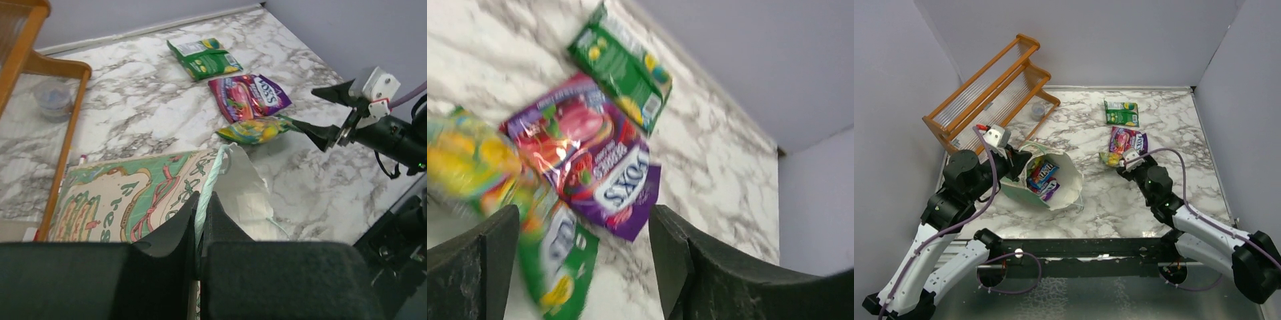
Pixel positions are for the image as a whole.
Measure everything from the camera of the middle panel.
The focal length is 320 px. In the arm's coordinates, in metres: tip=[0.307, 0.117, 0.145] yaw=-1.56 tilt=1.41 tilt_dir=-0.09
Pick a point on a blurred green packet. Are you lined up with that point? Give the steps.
Blurred green packet: at (557, 266)
Spot straight below the gripper: (522, 249)
Offset right in the picture ≈ 0.031 m
Offset up in the picture ≈ -0.006 m
Picture right, in the arm's axes = (cos(yaw), sin(yaw)) = (cos(-1.56), sin(-1.56)) = (0.011, -1.000)
Picture up, in the arm's axes = (-sin(yaw), cos(yaw)) = (1.000, 0.011)
Move = offset right × picture right + offset up × picture up = 0.031 × (0.011, -1.000) + (-0.006) × (1.000, 0.011) = (-0.006, -0.031) m
Goal = tip + move = (0.307, 0.117) + (-0.006, -0.031) = (0.301, 0.086) m
Distance to move = √((-0.006)² + (-0.031)²) = 0.032 m
Lined up (within 0.02 m)? 0.032 ≥ 0.02, so no
